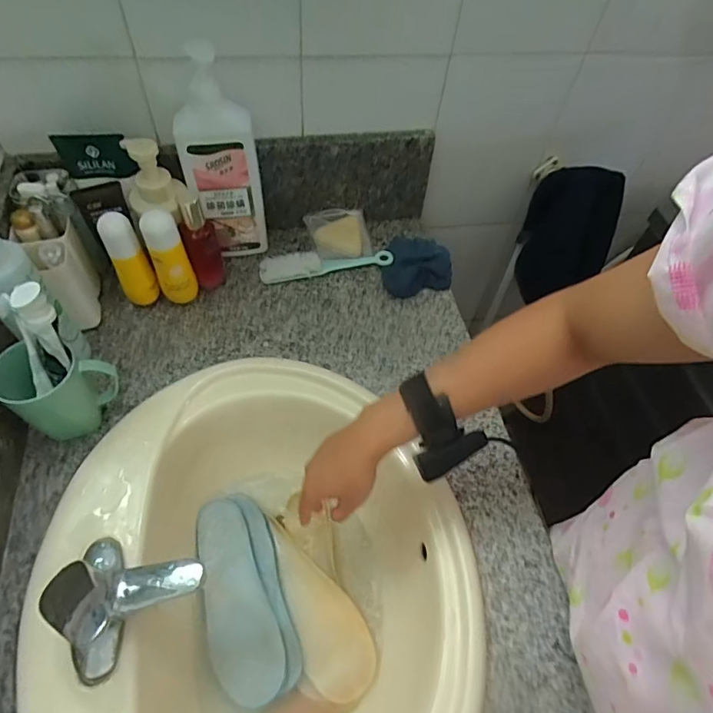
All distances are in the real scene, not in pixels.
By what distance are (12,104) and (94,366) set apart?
1.155ft

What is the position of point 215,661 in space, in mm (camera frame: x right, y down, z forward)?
(-160, 345, 552)

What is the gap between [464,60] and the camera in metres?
0.661

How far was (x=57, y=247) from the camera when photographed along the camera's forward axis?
566 millimetres

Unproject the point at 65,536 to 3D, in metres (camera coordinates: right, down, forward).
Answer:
(-0.307, 0.190, 0.515)

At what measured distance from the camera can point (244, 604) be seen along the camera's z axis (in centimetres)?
57.9

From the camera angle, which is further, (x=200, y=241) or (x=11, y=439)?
(x=200, y=241)

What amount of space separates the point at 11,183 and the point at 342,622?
2.199 ft

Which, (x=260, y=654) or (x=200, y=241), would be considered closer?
(x=260, y=654)

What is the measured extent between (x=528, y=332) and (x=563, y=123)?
58.1cm

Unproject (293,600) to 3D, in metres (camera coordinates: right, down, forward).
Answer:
(-0.076, 0.294, 0.588)

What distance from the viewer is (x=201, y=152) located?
0.605 meters

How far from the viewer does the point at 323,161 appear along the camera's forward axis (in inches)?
28.07

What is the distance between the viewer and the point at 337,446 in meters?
0.472

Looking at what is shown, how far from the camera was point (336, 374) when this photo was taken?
64.5cm

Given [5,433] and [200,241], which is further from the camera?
[200,241]

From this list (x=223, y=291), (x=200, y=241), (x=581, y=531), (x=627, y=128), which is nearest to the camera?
(x=581, y=531)

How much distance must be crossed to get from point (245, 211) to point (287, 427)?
31.0cm

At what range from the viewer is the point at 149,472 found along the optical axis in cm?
56.8

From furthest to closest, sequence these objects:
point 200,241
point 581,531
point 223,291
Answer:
point 223,291 > point 200,241 > point 581,531

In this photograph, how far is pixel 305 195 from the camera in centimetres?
75.2

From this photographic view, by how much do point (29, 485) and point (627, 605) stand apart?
0.606 m

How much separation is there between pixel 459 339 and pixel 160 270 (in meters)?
0.418
